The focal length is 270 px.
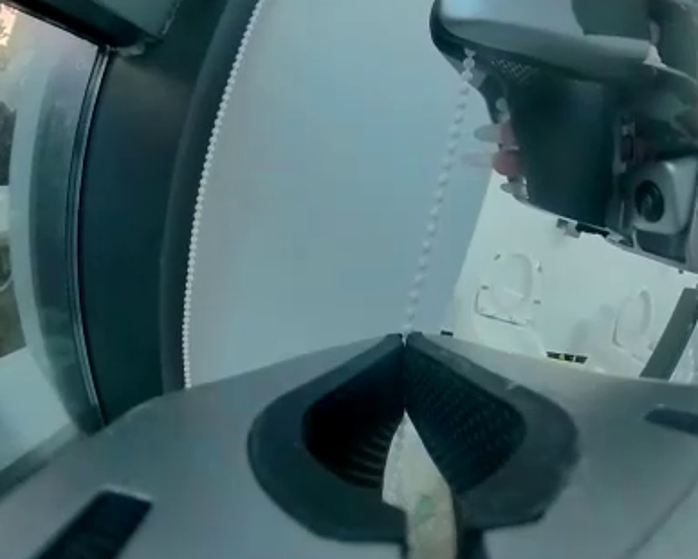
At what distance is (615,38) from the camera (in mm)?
36

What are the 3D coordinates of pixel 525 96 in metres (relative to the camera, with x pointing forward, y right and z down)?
(0.072, 0.066, -0.066)

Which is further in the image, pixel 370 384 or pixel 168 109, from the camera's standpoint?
pixel 168 109

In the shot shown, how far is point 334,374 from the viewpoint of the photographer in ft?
0.283

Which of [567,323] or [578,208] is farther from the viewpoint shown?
[567,323]

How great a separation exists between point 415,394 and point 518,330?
179.5 cm

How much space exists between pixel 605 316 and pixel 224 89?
229.7cm

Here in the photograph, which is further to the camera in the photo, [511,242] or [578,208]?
[511,242]

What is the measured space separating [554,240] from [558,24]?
1886 millimetres

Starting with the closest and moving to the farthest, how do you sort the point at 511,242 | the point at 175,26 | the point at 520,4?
the point at 520,4 → the point at 175,26 → the point at 511,242

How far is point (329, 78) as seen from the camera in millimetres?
181

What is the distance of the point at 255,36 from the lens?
17.0 centimetres

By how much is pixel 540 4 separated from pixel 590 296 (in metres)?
2.119

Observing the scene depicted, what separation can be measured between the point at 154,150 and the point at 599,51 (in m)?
0.278

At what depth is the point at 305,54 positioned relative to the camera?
0.173 m

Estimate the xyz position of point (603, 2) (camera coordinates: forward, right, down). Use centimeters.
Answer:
(3.3, 7.9, -8.2)

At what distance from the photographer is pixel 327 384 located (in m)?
0.081

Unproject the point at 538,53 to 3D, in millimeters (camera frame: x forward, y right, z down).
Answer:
(54, 60, -70)

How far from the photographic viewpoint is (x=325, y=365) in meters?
0.092

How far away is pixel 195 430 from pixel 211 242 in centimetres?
22.3

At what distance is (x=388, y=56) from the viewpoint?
16.8cm

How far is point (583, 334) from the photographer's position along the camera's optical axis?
1490 millimetres

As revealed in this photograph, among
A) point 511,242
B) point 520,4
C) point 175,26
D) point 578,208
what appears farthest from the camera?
point 511,242
